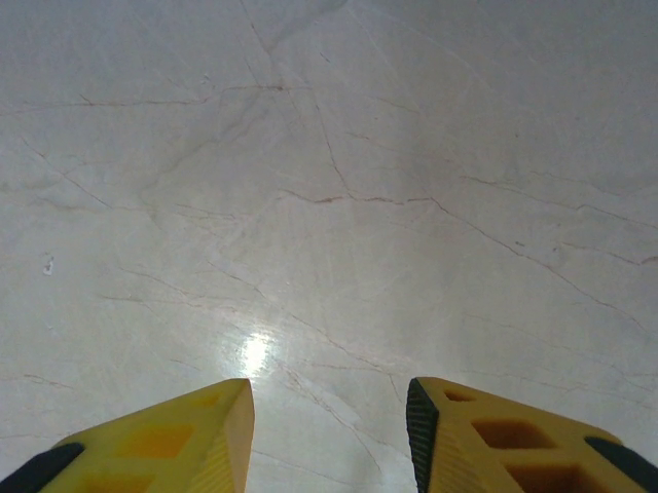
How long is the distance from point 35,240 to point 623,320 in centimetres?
29.2

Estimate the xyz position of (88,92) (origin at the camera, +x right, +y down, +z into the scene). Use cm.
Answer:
(-11.5, -7.6, 19.5)

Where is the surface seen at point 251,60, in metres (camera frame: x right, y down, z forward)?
(-0.032, -0.084, 0.179)

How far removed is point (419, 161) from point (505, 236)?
0.05 meters

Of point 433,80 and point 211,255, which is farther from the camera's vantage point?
point 211,255

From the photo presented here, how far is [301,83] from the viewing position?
0.580ft

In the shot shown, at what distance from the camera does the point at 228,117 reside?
0.19m

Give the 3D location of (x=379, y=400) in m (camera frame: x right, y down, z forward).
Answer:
(0.028, 0.076, 0.200)

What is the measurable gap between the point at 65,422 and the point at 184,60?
0.22 metres

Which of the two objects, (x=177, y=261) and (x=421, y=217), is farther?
(x=177, y=261)

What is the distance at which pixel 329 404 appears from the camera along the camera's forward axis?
0.21 meters

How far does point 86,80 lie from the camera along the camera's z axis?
194 mm

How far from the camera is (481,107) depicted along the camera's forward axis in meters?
0.17

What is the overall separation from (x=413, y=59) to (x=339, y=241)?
84 millimetres

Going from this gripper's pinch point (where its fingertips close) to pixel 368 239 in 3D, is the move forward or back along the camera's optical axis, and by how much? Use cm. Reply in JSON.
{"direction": "forward", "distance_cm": 9.3}

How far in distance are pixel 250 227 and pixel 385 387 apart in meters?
0.10

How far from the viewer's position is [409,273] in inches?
7.29

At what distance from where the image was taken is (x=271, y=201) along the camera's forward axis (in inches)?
7.48

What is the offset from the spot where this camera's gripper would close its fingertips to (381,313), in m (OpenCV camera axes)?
(0.026, -0.004, 0.098)

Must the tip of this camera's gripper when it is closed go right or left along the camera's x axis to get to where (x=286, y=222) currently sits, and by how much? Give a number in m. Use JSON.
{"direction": "left", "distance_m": 0.019}

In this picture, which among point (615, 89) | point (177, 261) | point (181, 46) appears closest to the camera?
point (615, 89)

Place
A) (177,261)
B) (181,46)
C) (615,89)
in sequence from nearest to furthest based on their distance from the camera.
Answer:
(615,89)
(181,46)
(177,261)

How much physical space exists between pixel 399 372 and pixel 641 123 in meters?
0.14

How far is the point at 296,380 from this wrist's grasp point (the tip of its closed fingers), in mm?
119

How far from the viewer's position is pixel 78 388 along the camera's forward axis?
23.3 cm

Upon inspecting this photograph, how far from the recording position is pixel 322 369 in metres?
0.20

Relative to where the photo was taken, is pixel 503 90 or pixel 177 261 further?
pixel 177 261
